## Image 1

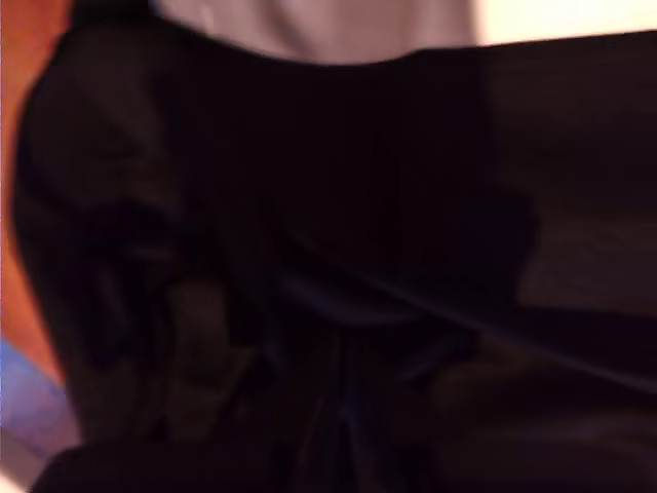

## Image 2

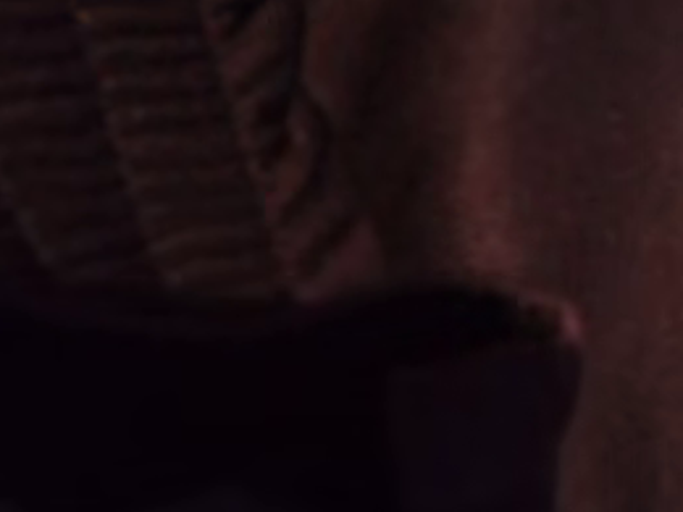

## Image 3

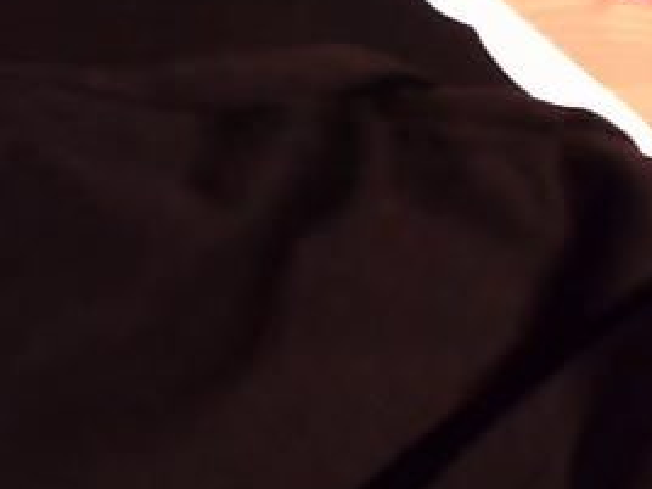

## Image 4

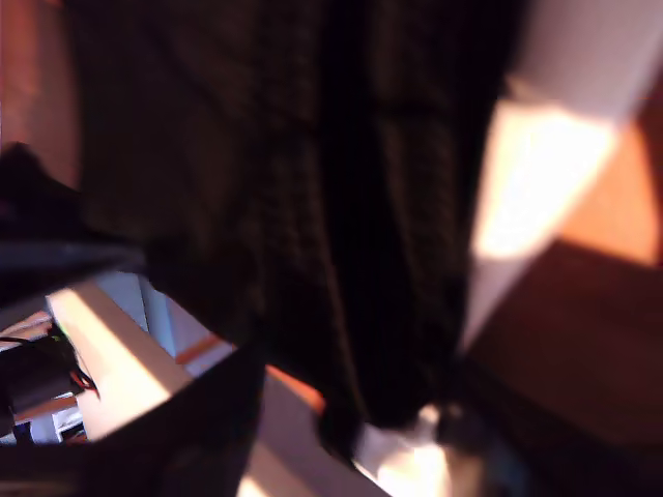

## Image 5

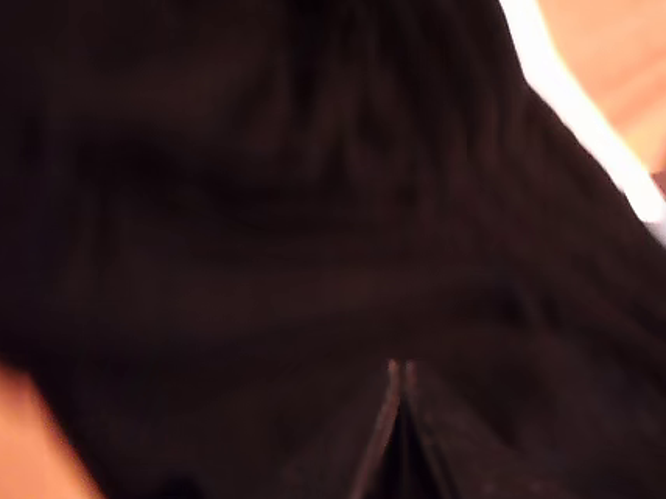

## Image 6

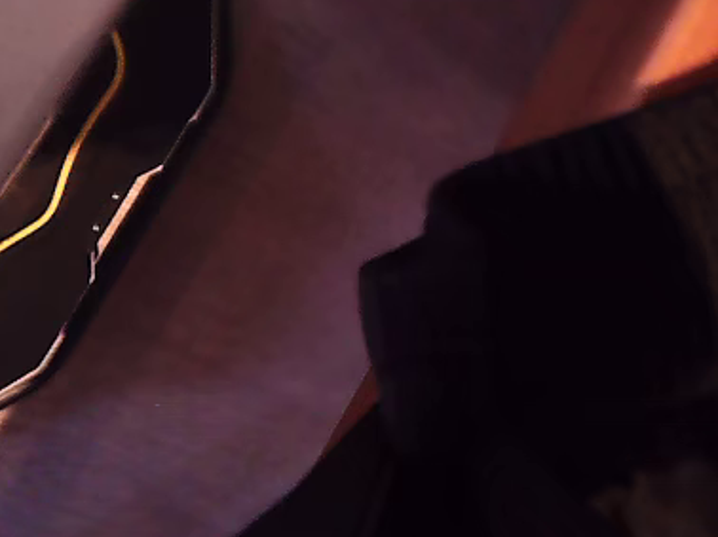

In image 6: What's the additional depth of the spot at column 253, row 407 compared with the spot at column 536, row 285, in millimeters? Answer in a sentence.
The extra depth of the spot at column 253, row 407 over the spot at column 536, row 285 is 494 millimetres.
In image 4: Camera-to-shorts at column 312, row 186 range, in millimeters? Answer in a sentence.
The shorts at column 312, row 186 sit 155 millimetres from the camera.
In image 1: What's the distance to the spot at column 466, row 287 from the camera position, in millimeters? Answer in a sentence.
The spot at column 466, row 287 appears at a camera distance of 150 millimetres.
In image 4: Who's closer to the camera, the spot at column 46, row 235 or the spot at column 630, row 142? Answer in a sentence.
Checking the spot at column 46, row 235 against the spot at column 630, row 142, the one with less depth is the spot at column 630, row 142.
